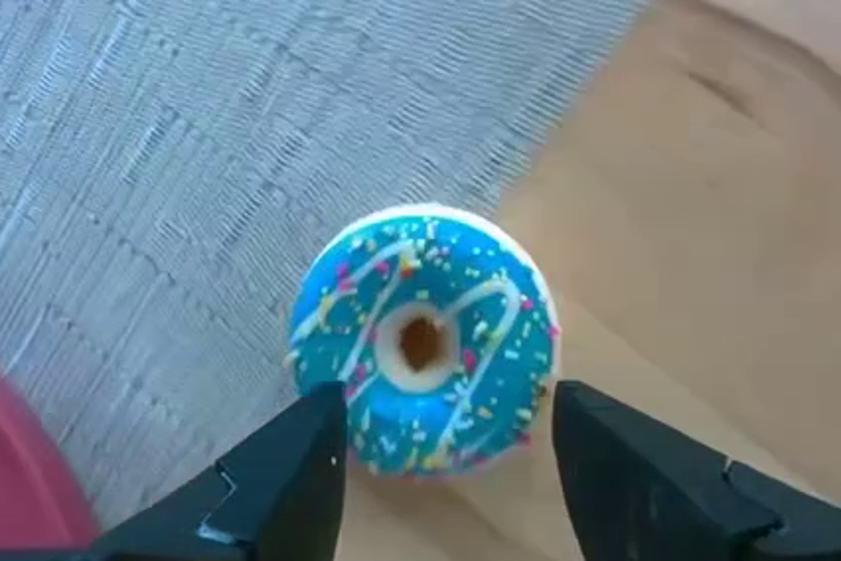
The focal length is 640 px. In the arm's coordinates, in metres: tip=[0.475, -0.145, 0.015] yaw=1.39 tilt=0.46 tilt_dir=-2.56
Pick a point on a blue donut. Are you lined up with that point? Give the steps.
Blue donut: at (425, 366)
Spot straight below the gripper: (465, 420)
Gap right in the image ~ -0.009 m
Gap up in the image ~ 0.009 m
Image right, in the arm's axes = (cos(yaw), sin(yaw)) = (cos(1.39), sin(1.39)) = (0.180, 0.984)
Image up, in the arm's axes = (-sin(yaw), cos(yaw)) = (-0.984, 0.180)
Move = gap right * image right + gap up * image up = -0.009 * (0.180, 0.984) + 0.009 * (-0.984, 0.180) = (-0.010, -0.007) m
Target = tip + move = (0.475, -0.145) + (-0.010, -0.007) = (0.465, -0.152) m
Length of the move = sqrt((-0.010)**2 + (-0.007)**2) = 0.012 m
Lined up (within 0.02 m)? 0.012 < 0.02, so yes
